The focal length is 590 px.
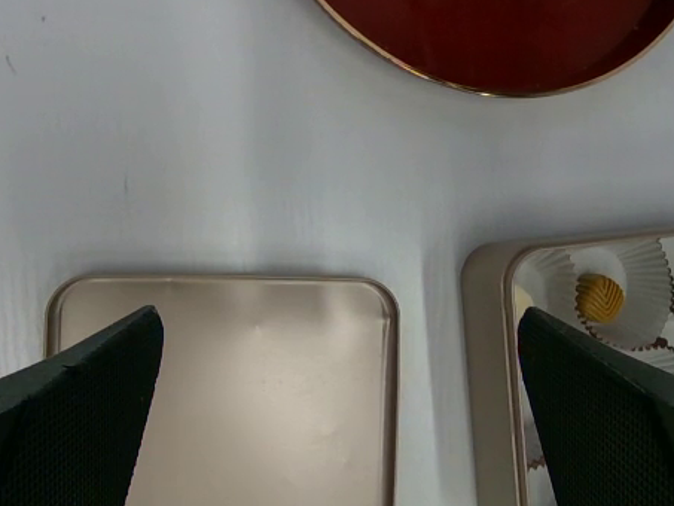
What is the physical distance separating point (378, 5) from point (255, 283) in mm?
172

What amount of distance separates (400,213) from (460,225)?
3.8cm

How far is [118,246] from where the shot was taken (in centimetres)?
30.8

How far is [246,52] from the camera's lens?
31.9 centimetres

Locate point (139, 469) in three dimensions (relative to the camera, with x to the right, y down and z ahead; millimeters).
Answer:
(-105, 115, 312)

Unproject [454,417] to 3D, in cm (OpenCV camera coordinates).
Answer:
(7.1, 9.9, 34.9)

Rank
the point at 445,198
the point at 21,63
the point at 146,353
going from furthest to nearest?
1. the point at 445,198
2. the point at 21,63
3. the point at 146,353

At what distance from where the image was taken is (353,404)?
1.099 ft

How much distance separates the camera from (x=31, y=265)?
11.79 inches

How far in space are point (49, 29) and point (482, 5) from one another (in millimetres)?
239

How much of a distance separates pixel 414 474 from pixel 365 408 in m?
0.051

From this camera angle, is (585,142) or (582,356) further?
(585,142)

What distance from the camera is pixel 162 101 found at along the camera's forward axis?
31.1cm

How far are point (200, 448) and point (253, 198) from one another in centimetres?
13.9

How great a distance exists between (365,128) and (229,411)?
0.175 m

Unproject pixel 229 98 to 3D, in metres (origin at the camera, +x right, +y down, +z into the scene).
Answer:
(-0.058, -0.083, 0.318)

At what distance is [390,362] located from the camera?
1.107 feet

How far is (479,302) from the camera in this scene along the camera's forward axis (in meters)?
0.327

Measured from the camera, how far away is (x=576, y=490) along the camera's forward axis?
4.46 inches

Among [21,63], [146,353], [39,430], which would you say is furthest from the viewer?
[21,63]

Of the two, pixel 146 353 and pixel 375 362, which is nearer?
pixel 146 353

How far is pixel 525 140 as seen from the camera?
35.4cm
